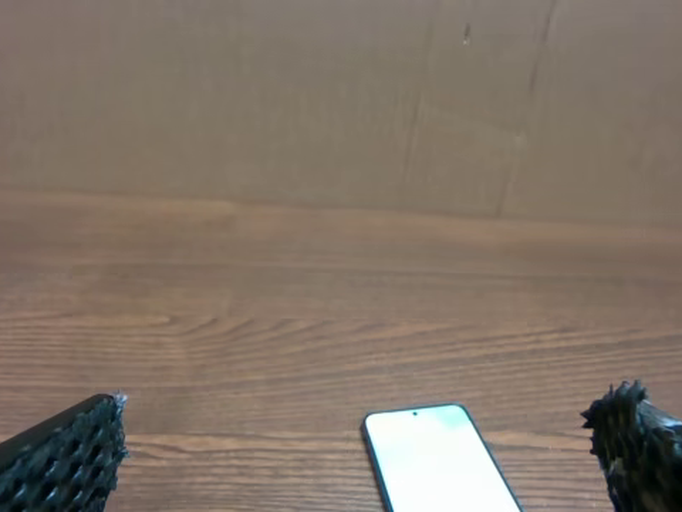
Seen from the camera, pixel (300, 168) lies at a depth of 60.5 centimeters.
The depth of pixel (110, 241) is 49.5 centimeters.
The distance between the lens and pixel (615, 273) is 54.3 centimeters.
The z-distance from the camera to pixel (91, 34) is 51.2 centimeters.
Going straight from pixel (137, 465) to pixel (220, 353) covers 10.5 centimeters.
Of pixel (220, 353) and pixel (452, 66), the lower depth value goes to pixel (220, 353).
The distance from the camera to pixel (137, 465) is 27.1 centimeters.
